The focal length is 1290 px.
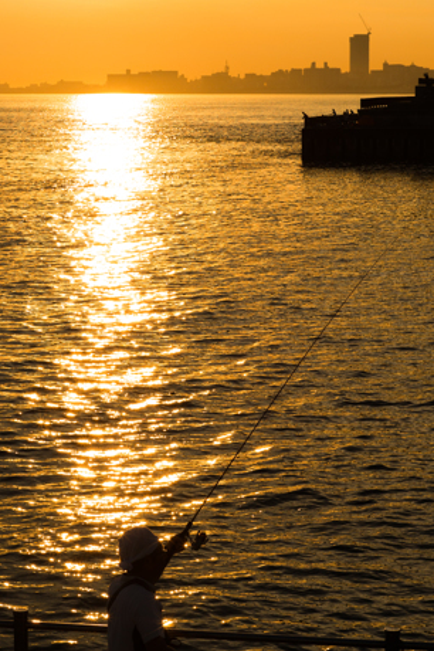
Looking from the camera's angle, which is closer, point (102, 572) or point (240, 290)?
point (102, 572)

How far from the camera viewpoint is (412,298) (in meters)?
39.3

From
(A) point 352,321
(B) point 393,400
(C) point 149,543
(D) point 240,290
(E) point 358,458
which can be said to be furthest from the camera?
(D) point 240,290

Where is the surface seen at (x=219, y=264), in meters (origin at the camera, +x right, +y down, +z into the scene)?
(0.08, -2.33, 49.30)

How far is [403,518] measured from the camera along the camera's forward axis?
61.4 feet

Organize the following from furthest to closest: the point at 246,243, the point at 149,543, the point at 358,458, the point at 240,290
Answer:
1. the point at 246,243
2. the point at 240,290
3. the point at 358,458
4. the point at 149,543

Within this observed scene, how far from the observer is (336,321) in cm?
3561

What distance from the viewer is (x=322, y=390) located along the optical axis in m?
27.4

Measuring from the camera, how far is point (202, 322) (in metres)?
36.1

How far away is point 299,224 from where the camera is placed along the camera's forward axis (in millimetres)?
61301

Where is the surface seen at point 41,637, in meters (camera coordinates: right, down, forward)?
(-1.98, 3.52, 14.73)

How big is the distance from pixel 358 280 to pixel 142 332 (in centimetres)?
1117

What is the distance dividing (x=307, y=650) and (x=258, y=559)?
2.71 meters

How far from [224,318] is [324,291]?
5.61 m

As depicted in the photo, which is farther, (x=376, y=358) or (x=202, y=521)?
(x=376, y=358)

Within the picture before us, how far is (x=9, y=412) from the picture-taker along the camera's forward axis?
82.3 feet

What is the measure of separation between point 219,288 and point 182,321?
257 inches

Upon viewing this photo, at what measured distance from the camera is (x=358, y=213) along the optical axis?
214ft

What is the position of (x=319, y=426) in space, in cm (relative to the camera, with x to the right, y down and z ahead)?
(192, 188, 2441)

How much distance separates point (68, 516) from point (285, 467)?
4.44 m

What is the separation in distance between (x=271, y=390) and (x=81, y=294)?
642 inches

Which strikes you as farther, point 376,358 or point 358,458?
point 376,358

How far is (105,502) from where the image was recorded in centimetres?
1952
